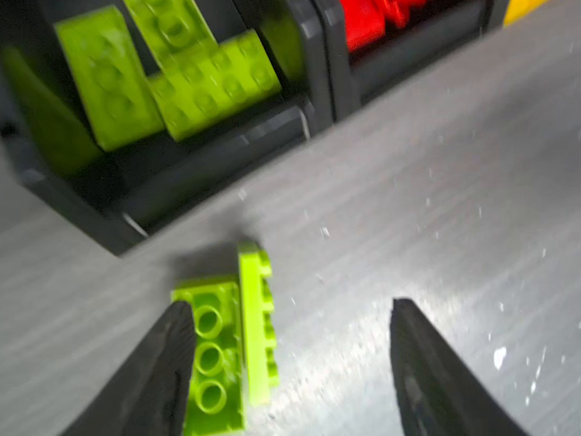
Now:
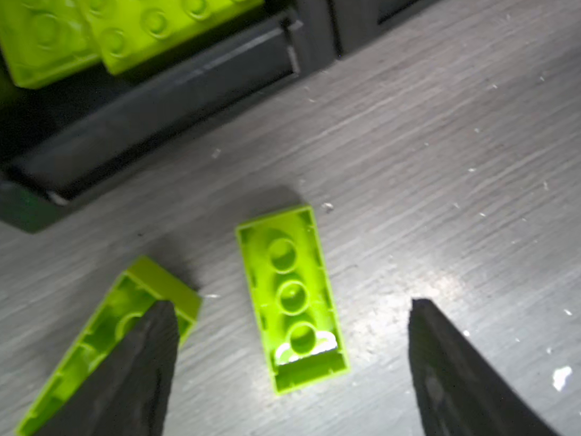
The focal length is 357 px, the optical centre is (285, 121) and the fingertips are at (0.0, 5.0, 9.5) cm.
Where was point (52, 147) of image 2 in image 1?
[146, 193]
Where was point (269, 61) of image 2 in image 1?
[290, 130]
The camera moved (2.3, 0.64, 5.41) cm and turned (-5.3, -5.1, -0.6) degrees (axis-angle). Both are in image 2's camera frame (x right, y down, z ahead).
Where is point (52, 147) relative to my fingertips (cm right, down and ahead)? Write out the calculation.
In image 1: (146, 193)
Lens distortion: small
Corrected for the turn = (146, 193) rotated by (5.3, 5.1, 0.6) degrees = (183, 156)
Shift in x = 183 - 52 = 131 px
Pixels from centre = 183 - 285 = -102 px
Depth = (focal length · move right - pixels from centre · move ahead) / shift = (357 · 2.3 - (-102) · 5.41) / 131 = (821.1 - (-551.82)) / 131 = 1372.92 / 131 = 10.5 cm
Right of the camera = (x - centre x) · depth / focal length = (52 - 285) · 10.5 / 357 = -6.9 cm
Down from the camera = (y - centre y) · depth / focal length = (147 - 121) · 10.5 / 357 = 0.8 cm
From the fingertips = (right, down, depth) - fingertips = (-6.9, 0.8, 10.5) - (0.0, 5.0, 9.5) = (-6.9, -4.2, 1.0) cm
Would the fingertips close on that exact spot? no
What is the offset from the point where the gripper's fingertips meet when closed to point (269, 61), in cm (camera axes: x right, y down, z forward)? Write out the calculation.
In image 1: (290, 130)
Lens distortion: small
Corrected for the turn = (290, 130) rotated by (5.3, 5.1, 0.6) degrees = (322, 97)
Shift in x = 322 - 269 = 53 px
Pixels from centre = 322 - 285 = 37 px
Depth = (focal length · move right - pixels from centre · move ahead) / shift = (357 · 2.3 - 37 · 5.41) / 53 = (821.1 - 200.17) / 53 = 620.93 / 53 = 11.7 cm
Right of the camera ≈ -0.5 cm
Down from the camera ≈ -1.8 cm
From the fingertips = (right, down, depth) - fingertips = (-0.5, -1.8, 11.7) - (0.0, 5.0, 9.5) = (-0.5, -6.8, 2.2) cm
Would the fingertips close on that exact spot? no
